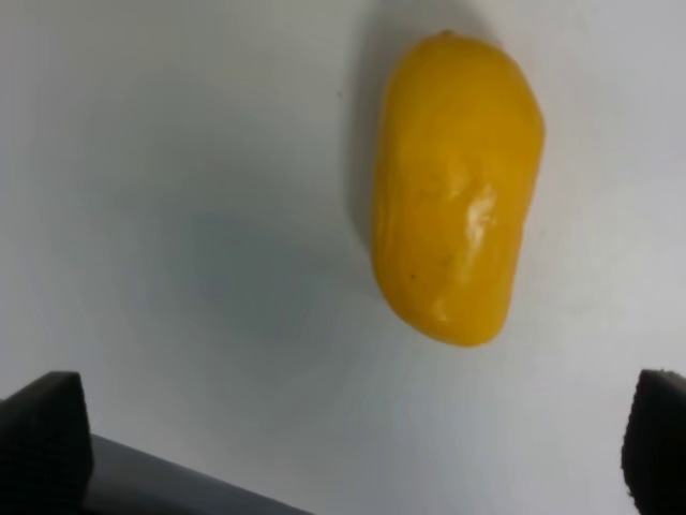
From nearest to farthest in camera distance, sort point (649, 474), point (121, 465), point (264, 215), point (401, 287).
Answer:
point (649, 474) < point (401, 287) < point (264, 215) < point (121, 465)

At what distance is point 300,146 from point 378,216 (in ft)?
0.192

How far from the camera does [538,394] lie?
301 millimetres

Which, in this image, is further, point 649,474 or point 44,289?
point 44,289

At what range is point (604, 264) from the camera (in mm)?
270

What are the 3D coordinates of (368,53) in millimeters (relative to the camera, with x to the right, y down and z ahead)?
(11, -82, 255)

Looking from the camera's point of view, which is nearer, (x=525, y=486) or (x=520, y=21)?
(x=520, y=21)

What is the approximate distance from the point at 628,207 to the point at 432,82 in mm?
105

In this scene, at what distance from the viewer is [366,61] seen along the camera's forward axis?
0.844ft

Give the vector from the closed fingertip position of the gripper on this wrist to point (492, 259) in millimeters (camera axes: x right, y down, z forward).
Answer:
(48, -32, 103)

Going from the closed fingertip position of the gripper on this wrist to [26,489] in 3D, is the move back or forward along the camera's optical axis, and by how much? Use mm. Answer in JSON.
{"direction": "back", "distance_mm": 23}

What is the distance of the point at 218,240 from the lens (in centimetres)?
29.3

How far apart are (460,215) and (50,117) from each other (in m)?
0.184

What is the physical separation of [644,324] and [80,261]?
255mm

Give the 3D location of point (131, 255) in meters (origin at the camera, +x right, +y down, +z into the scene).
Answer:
(-0.097, -0.003, 0.302)

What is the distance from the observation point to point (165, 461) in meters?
0.344

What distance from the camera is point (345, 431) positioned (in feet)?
1.060

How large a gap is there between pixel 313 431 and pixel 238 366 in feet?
0.166

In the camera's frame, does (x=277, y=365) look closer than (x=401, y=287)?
No

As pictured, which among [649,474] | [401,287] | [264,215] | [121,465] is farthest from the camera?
[121,465]

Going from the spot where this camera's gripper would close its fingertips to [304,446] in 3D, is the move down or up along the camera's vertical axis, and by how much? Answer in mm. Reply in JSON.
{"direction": "down", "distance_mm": 63}

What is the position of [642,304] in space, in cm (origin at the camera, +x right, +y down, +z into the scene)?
(12.7, 1.8, 27.5)

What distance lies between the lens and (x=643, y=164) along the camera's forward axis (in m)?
0.253

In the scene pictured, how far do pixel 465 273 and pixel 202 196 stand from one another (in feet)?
0.410

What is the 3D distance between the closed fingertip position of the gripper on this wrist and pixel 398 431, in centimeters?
20.8

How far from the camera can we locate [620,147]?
0.251m

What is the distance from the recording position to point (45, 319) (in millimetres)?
320
